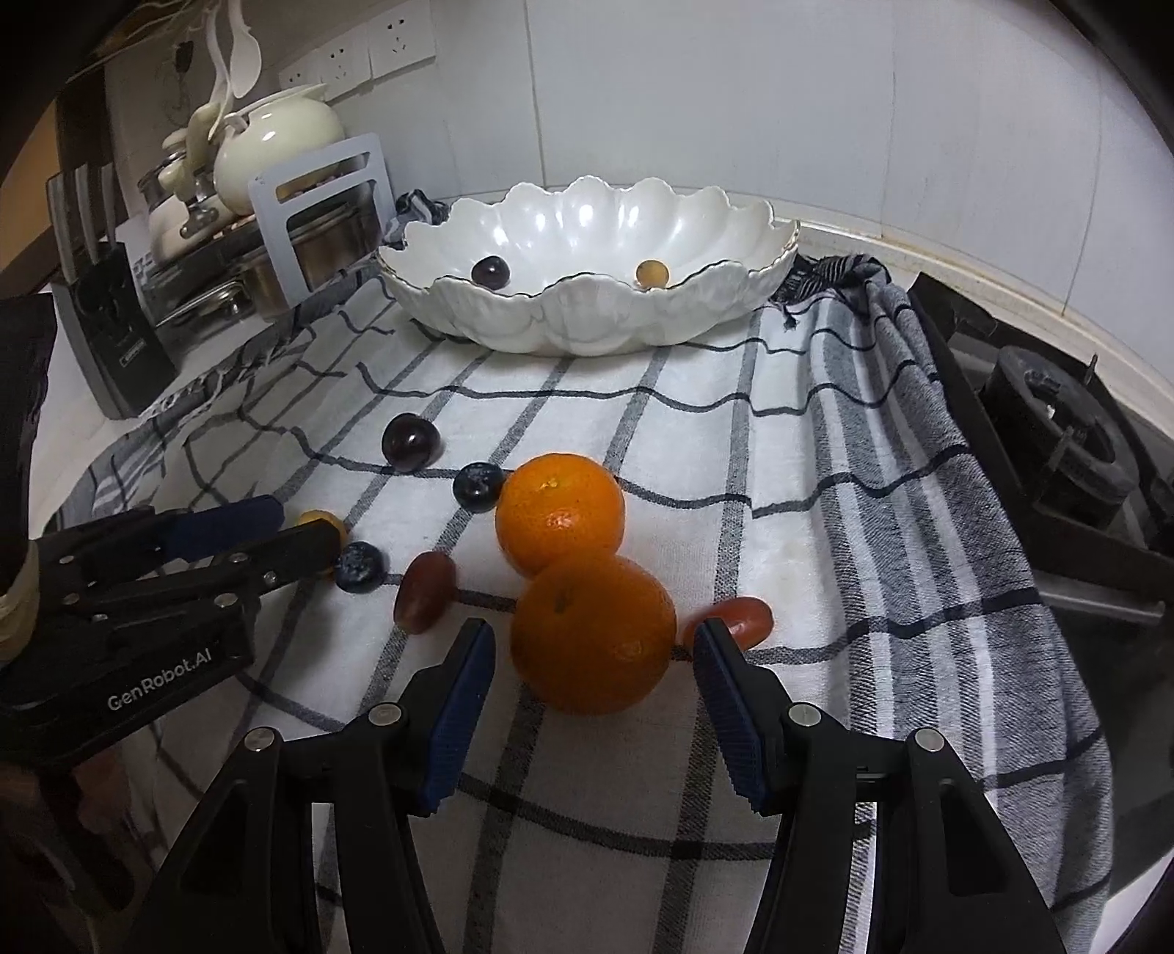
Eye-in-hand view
The orange at (593, 630) — how wide is it in reality? A rough figure will do. 0.04 meters
Compare the depth of the orange at (593, 630) and the dark fruit at (478, 481); which is closer to the camera? the orange
